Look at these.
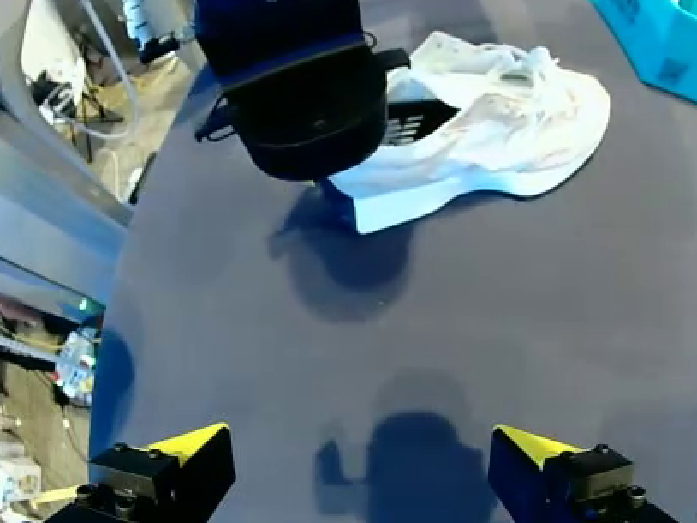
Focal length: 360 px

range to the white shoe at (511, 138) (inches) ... 9.6
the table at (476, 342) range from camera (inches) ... 10.2
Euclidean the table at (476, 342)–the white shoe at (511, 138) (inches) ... 6.3
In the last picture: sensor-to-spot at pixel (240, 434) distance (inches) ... 10.5
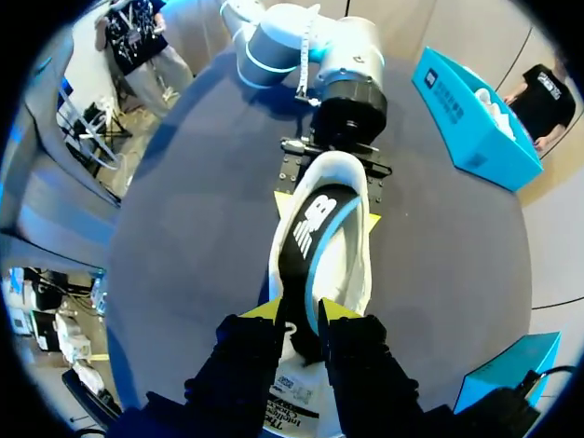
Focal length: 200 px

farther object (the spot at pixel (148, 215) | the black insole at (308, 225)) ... spot at pixel (148, 215)
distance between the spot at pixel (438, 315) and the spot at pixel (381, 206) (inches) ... 7.4
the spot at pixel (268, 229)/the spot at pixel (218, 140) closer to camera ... spot at pixel (268, 229)
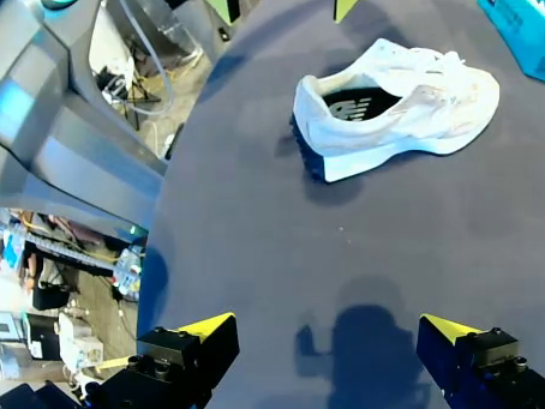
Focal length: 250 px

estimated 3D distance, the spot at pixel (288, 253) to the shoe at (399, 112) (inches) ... 7.7
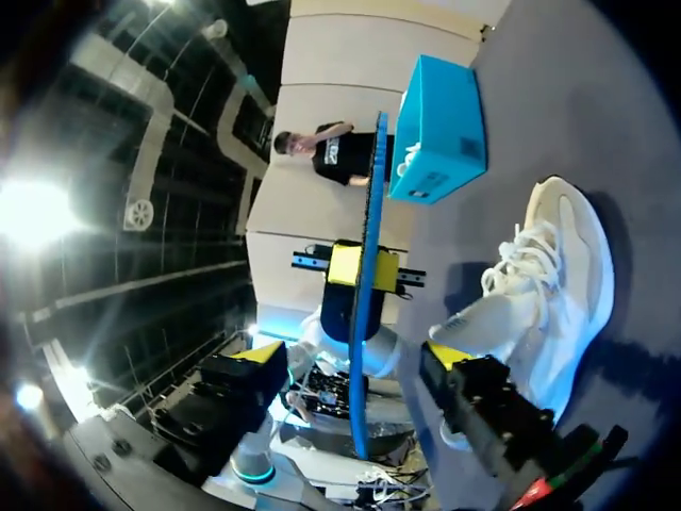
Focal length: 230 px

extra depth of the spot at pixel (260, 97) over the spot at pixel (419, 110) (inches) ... 162.6
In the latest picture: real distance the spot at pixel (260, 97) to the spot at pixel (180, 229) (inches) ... 166.8
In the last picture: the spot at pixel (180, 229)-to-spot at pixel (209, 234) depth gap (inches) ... 35.5
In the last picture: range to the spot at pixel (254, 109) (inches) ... 192.5
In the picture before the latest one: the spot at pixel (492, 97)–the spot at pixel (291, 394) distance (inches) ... 17.7
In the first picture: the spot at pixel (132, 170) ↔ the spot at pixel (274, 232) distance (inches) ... 67.7
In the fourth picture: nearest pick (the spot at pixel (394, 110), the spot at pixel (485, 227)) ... spot at pixel (485, 227)
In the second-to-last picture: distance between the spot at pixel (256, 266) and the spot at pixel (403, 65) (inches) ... 11.7
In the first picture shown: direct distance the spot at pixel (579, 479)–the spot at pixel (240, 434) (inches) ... 10.6
